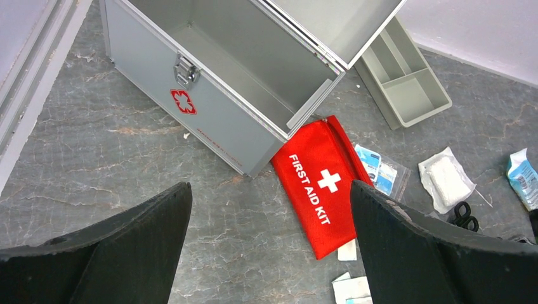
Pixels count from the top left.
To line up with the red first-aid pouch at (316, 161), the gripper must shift right.
